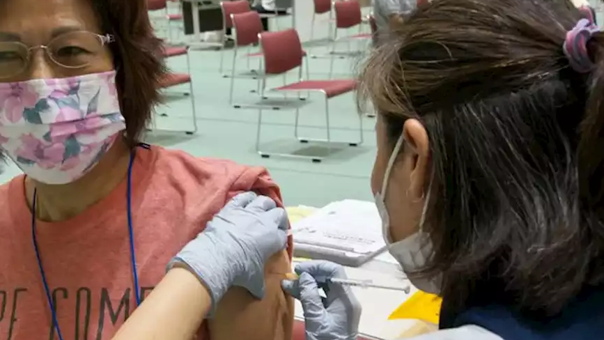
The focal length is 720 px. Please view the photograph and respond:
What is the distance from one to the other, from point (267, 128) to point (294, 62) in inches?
26.4

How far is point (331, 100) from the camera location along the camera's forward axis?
6777 millimetres

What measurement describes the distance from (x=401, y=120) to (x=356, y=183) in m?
3.57

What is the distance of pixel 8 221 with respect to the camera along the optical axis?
119 centimetres

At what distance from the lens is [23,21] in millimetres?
1107

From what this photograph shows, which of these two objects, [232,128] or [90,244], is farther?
[232,128]

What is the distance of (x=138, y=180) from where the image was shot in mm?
1217

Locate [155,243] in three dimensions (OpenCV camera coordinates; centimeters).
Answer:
(-23, 12, 116)

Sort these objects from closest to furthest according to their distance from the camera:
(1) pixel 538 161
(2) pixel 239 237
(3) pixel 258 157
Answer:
(1) pixel 538 161 → (2) pixel 239 237 → (3) pixel 258 157

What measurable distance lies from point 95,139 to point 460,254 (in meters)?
0.71

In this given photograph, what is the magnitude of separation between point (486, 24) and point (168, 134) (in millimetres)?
5092

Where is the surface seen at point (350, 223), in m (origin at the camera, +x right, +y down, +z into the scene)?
(0.13, 0.15, 1.99)

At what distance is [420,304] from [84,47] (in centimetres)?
89

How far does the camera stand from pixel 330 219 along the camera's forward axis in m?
2.04

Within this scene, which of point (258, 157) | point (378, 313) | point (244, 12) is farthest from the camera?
point (244, 12)

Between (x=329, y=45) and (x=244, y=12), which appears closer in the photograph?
(x=244, y=12)

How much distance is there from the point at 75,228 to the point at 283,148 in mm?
4088

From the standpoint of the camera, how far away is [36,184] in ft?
4.03

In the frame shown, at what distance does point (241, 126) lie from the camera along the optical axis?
591 centimetres

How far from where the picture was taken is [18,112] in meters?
1.21

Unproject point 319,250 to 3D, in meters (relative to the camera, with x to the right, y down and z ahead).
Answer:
(0.04, 0.20, 1.82)

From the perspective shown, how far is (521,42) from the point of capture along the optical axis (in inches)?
31.0

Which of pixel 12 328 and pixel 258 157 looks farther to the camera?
pixel 258 157
